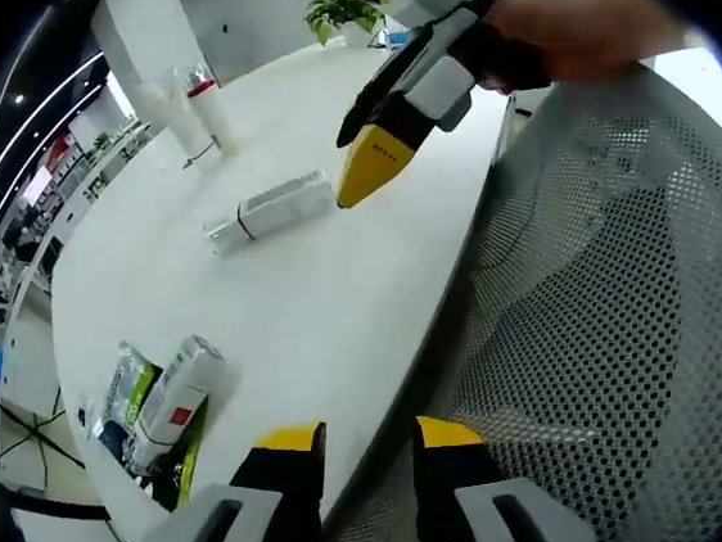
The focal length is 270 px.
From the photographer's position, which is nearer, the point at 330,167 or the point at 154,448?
the point at 154,448

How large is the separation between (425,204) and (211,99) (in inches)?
13.30

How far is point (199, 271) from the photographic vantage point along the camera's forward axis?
0.741ft

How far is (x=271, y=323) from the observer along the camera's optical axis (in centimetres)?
17.9

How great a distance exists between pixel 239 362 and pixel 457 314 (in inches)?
6.01

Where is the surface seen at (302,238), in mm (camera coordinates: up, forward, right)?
(27, 219, -48)

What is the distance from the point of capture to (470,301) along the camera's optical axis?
173 mm

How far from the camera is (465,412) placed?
0.126 meters

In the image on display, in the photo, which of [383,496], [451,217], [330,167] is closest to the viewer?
[383,496]

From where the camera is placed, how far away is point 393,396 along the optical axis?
13.8cm

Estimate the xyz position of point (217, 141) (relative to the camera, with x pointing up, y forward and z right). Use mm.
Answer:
(203, 341, -217)

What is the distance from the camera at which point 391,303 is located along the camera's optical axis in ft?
0.562

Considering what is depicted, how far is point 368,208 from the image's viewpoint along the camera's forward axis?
224mm

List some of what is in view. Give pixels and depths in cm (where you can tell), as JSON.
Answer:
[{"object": "green packet", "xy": [121, 391]}, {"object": "grey mesh chair", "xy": [609, 320]}, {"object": "small bottle", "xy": [176, 397], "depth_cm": 13.0}]

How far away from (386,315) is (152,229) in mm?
357

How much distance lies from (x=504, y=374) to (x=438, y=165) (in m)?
0.202

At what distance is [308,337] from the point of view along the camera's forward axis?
168 mm

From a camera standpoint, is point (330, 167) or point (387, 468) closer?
point (387, 468)
